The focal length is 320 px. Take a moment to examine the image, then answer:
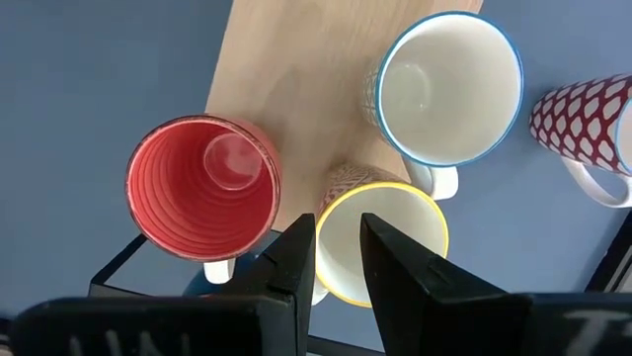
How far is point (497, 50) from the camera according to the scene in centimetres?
17.8

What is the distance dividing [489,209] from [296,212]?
8.70 inches

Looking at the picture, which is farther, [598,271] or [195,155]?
[598,271]

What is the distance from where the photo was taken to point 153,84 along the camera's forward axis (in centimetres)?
30.3

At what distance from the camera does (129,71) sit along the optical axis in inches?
11.80

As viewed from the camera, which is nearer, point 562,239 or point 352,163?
point 352,163

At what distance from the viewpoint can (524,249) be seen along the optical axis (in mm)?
368

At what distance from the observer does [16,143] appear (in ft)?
1.019

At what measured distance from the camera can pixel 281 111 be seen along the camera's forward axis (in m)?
0.275

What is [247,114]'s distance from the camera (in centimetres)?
27.4

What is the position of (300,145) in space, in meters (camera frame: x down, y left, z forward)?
(-0.029, 0.012, 0.282)

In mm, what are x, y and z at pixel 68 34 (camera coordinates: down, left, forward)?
(-133, 227, 291)

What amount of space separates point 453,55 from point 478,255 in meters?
0.254

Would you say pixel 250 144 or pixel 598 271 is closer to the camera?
pixel 250 144

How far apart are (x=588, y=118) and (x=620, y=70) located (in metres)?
0.130

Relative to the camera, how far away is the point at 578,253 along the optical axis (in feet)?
1.220

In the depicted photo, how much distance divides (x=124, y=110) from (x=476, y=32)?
305 millimetres

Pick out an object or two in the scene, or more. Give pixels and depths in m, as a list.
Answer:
- red mug [202,188]: 0.253 m
- yellow-rimmed mug [342,243]: 0.211 m
- blue-rimmed mug [449,89]: 0.222 m
